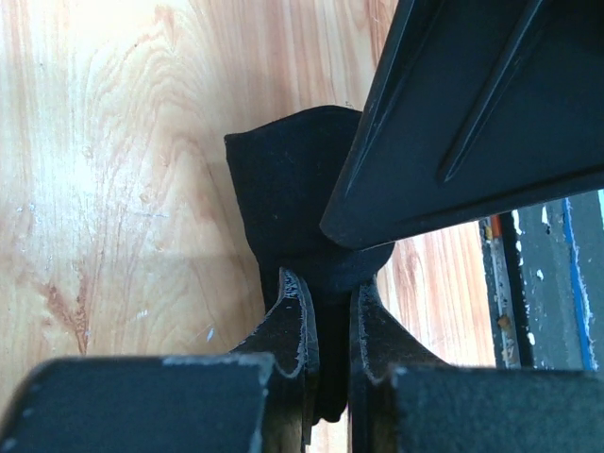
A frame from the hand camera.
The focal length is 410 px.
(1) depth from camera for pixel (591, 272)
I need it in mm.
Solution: 285 millimeters
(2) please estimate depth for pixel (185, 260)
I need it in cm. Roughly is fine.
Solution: 15 centimeters
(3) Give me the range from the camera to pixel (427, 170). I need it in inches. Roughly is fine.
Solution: 4 inches
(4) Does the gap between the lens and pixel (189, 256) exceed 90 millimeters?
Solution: yes
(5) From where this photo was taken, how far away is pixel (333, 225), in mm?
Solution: 111 millimeters
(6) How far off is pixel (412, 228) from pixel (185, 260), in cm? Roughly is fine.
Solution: 9 centimeters
